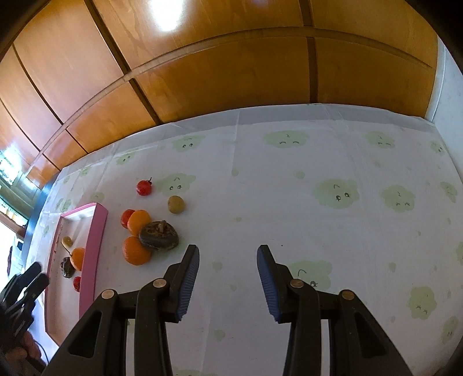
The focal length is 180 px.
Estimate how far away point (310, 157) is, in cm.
23.3
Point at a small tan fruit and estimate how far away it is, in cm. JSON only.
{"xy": [176, 204], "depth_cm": 23.0}
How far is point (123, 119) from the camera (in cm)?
39.5
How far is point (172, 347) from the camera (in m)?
0.146
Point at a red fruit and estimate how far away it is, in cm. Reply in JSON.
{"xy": [124, 218], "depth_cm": 23.7}
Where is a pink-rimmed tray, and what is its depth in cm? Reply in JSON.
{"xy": [82, 224], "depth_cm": 28.7}
